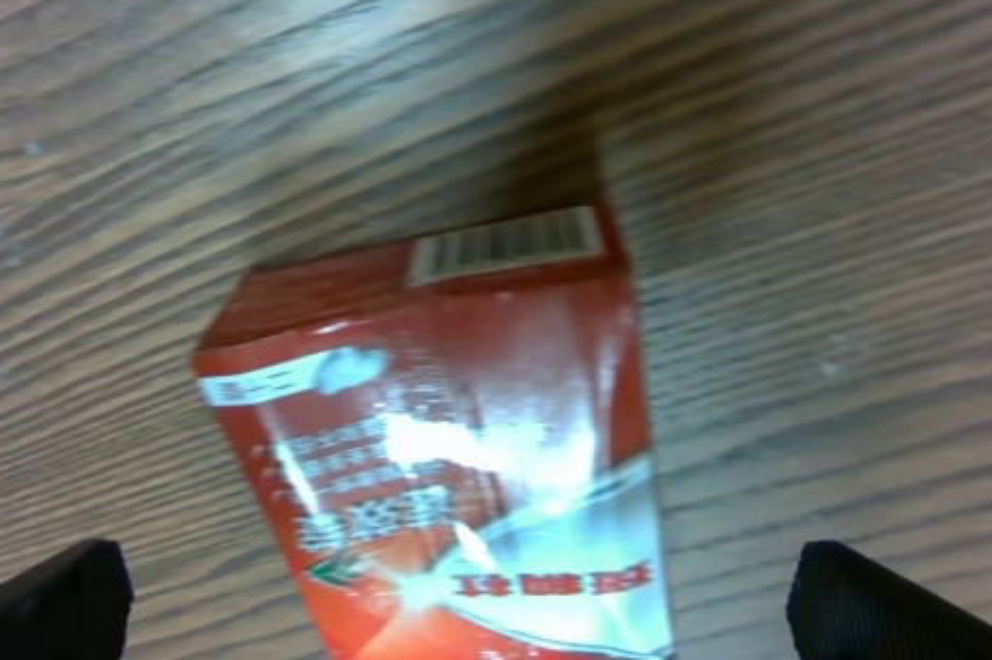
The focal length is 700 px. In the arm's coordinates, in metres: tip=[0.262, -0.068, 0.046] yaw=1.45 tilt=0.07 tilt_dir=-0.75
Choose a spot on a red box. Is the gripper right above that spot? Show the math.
Red box: at (437, 458)
Spot straight below the gripper: (456, 460)
Gap right in the image ~ -0.003 m
Gap up in the image ~ 0.000 m
Image right, in the arm's axes = (cos(yaw), sin(yaw)) = (cos(1.45), sin(1.45)) = (0.121, 0.993)
Image up, in the arm's axes = (-sin(yaw), cos(yaw)) = (-0.993, 0.121)
Move = gap right * image right + gap up * image up = -0.003 * (0.121, 0.993) + 0.000 * (-0.993, 0.121) = (0.000, -0.003) m
Goal = tip + move = (0.262, -0.068) + (0.000, -0.003) = (0.262, -0.071) m
Distance to move = sqrt(0.000**2 + (-0.003)**2) = 0.003 m
Lined up (within 0.02 m)? 0.003 < 0.02, so yes
